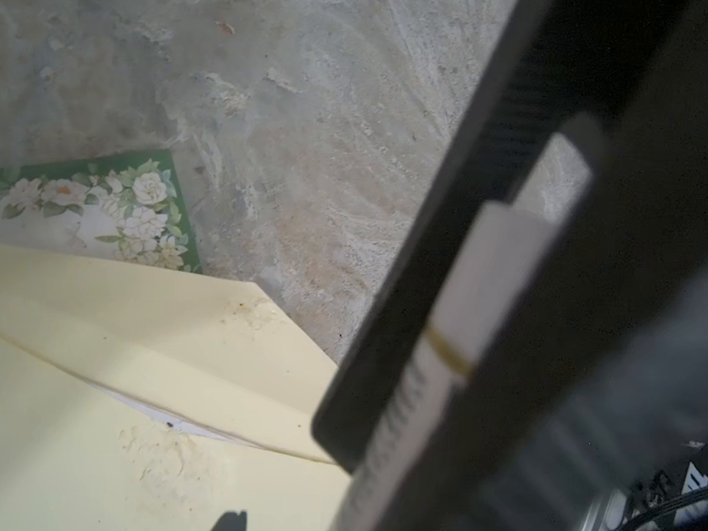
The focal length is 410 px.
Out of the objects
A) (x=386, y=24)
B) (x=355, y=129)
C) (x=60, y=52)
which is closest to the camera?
(x=60, y=52)

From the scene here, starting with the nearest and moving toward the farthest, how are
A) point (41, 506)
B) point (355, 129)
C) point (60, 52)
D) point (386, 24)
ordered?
1. point (41, 506)
2. point (60, 52)
3. point (355, 129)
4. point (386, 24)

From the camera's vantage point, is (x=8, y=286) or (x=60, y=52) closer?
(x=8, y=286)

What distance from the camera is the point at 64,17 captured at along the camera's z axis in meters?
0.212

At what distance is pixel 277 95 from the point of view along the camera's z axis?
0.868 ft

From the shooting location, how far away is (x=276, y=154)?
0.256m

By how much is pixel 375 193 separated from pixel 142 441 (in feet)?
0.648

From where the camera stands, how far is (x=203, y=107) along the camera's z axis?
23.9 cm

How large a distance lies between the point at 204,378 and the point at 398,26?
27.5cm

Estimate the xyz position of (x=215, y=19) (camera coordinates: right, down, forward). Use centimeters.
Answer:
(-8.6, -13.8, 25.3)

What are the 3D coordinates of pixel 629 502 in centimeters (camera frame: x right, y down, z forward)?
(21.1, 17.2, 32.5)

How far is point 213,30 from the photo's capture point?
252mm

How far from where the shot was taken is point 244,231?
237mm

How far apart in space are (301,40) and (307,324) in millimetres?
176

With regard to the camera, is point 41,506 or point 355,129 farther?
point 355,129

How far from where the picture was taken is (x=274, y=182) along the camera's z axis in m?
0.252

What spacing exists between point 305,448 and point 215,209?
135 mm

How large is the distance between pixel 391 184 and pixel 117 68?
17.7cm

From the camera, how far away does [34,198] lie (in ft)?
0.600

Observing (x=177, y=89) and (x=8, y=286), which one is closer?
(x=8, y=286)

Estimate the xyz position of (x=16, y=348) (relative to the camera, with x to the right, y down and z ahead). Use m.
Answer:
(-0.147, 0.033, 0.164)

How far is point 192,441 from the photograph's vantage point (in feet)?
0.631

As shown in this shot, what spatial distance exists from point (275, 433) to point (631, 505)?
0.297 m
